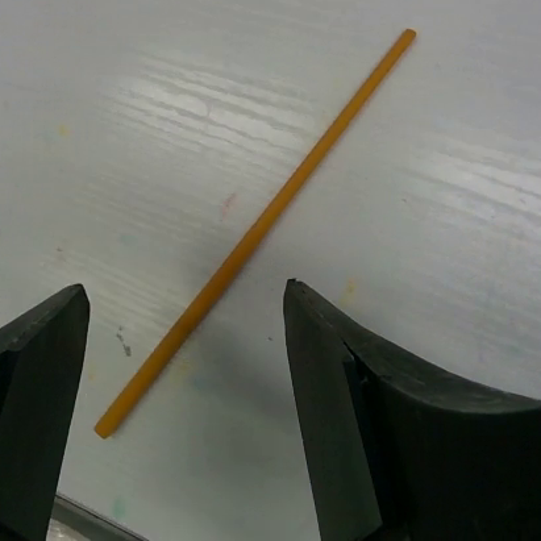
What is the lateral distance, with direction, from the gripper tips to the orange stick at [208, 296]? Right: 0.7 cm
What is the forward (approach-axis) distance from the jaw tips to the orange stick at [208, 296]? 2.5 cm
